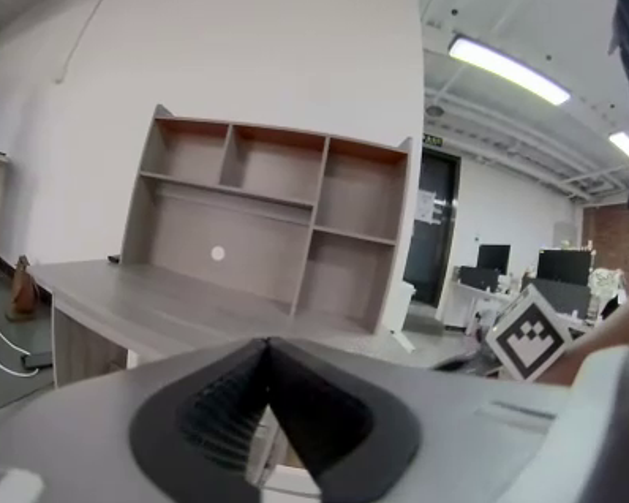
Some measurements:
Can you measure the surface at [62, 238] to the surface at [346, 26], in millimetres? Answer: About 1684 mm
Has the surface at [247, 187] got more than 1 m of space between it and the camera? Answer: No
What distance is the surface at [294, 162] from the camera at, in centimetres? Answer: About 79.7 cm
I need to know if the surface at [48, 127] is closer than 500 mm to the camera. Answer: No
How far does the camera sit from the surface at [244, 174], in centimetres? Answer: About 79.3 cm
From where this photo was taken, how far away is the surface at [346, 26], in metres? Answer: About 0.777 m
